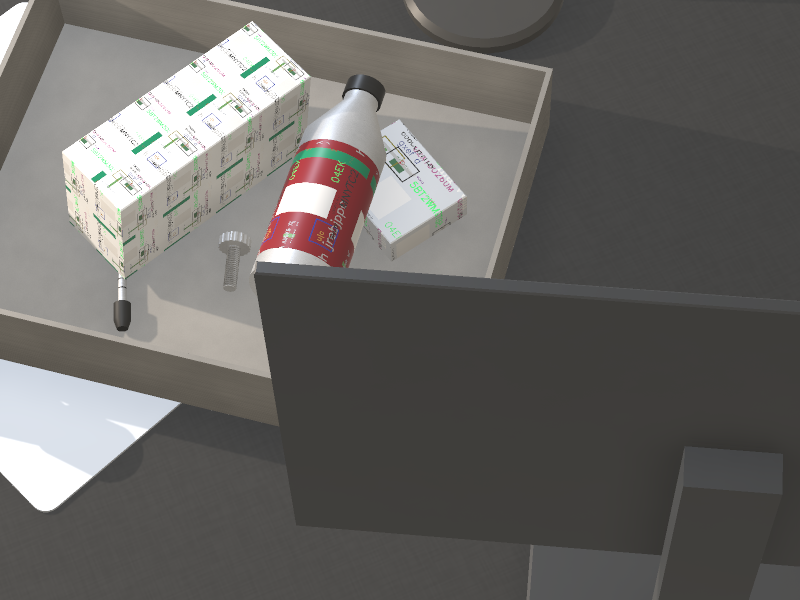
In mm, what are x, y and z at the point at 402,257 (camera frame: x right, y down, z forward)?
(2, -32, 1586)

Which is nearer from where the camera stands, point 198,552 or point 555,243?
point 198,552

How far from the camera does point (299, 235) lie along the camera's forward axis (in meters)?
1.484

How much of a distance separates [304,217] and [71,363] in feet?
0.659

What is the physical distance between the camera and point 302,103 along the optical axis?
1572 mm

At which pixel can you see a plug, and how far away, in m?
(122,307), 1.556 m

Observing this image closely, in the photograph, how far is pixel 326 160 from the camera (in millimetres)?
1519

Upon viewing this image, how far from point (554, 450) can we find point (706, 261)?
40.0 centimetres

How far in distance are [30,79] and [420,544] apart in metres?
0.486

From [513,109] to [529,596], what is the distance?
393mm

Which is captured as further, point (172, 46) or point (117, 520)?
point (172, 46)

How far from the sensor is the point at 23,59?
64.06 inches

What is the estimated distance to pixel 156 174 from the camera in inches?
59.00

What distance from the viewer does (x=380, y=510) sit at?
4.354 feet

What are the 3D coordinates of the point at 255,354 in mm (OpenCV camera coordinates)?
(-105, 40, 1549)

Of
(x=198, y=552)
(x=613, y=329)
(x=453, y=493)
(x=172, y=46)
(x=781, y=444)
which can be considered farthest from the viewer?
(x=172, y=46)

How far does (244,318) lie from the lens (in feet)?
5.131

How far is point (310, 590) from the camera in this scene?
1.464m

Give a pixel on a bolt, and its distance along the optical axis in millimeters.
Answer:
(233, 252), 1574 millimeters
